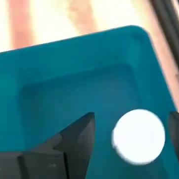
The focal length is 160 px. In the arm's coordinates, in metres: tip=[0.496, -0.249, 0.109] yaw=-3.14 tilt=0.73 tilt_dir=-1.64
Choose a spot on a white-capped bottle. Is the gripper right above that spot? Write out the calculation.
White-capped bottle: pixel (138, 136)
Where the gripper would land: (119, 126)
Gap right in the picture ≈ 0.017 m
Gap up in the picture ≈ -0.009 m
Picture right, in the arm's axes = (cos(yaw), sin(yaw)) = (cos(-3.14), sin(-3.14)) = (-1.000, -0.002)
Picture up, in the arm's axes = (-sin(yaw), cos(yaw)) = (0.002, -1.000)
Move = gap right × picture right + gap up × picture up = 0.017 × (-1.000, -0.002) + (-0.009) × (0.002, -1.000) = (-0.017, 0.009) m
New position = tip + move = (0.496, -0.249) + (-0.017, 0.009) = (0.479, -0.240) m
Length of the move = √((-0.017)² + 0.009²) = 0.019 m
Lined up (within 0.02 m)? 0.019 < 0.02, so yes
